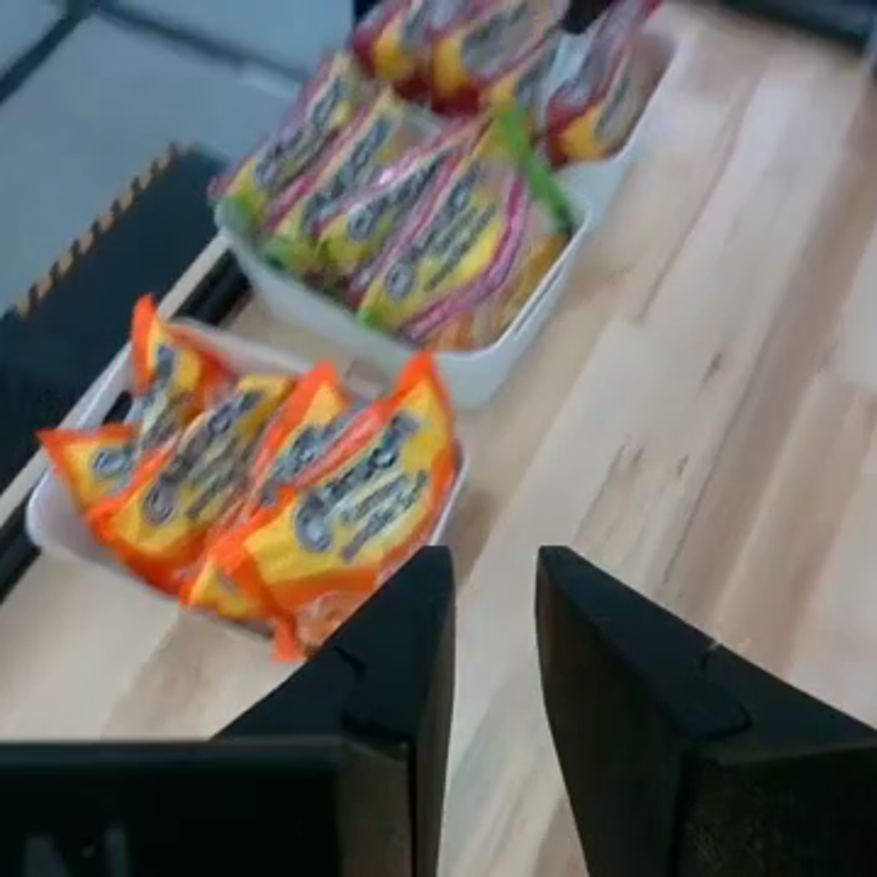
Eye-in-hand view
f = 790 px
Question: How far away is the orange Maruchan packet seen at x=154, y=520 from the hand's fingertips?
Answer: I'd put it at 0.308 m.

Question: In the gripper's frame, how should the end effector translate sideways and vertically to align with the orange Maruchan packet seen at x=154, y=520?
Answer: Move the gripper 0.140 m left and 0.110 m down.

